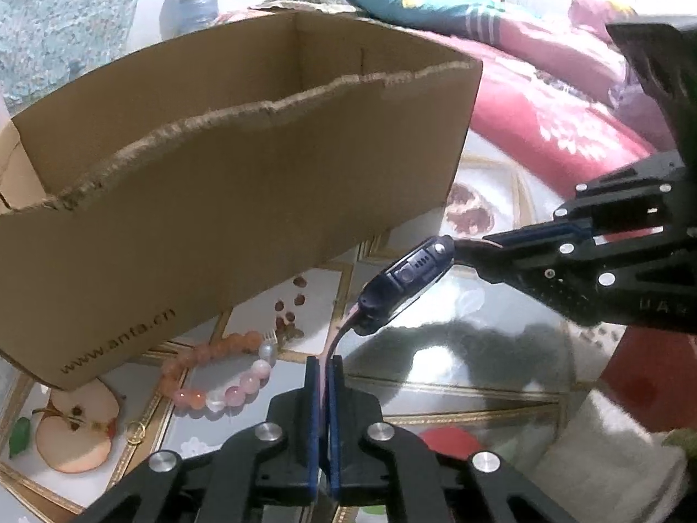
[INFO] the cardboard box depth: 6 in.
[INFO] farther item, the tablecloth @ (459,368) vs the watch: The tablecloth.
